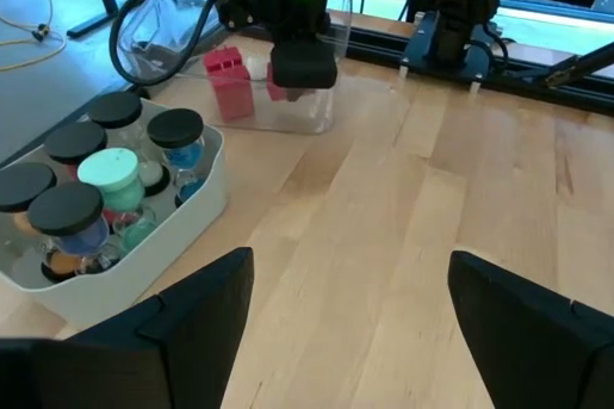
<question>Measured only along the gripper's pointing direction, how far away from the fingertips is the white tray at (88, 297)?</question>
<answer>5.4 in.</answer>
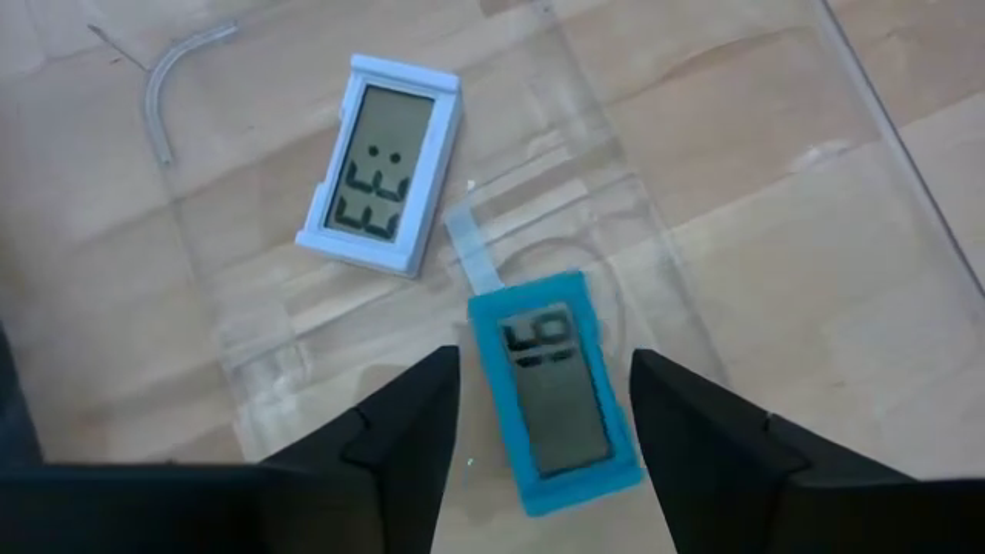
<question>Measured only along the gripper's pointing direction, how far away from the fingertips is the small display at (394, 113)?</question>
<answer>2.5 in.</answer>
